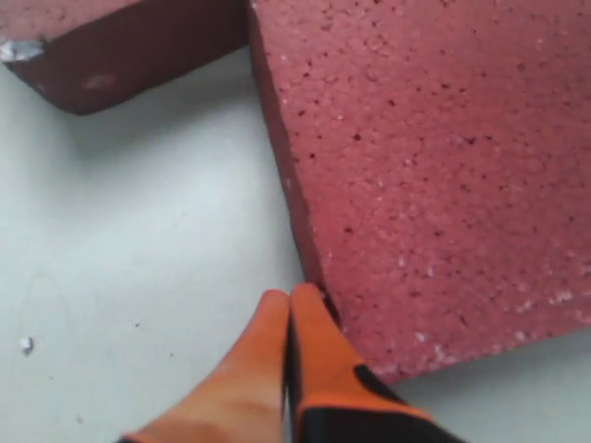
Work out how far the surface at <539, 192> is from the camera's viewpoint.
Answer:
12.3 centimetres from the camera.
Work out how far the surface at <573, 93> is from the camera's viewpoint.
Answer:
13.2 centimetres from the camera.
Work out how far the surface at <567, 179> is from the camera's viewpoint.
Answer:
12.4 centimetres from the camera.
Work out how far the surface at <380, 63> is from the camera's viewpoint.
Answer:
13.3 centimetres from the camera.
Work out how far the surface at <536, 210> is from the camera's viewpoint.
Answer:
12.1 centimetres from the camera.
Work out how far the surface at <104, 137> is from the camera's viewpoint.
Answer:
17.0 centimetres from the camera.
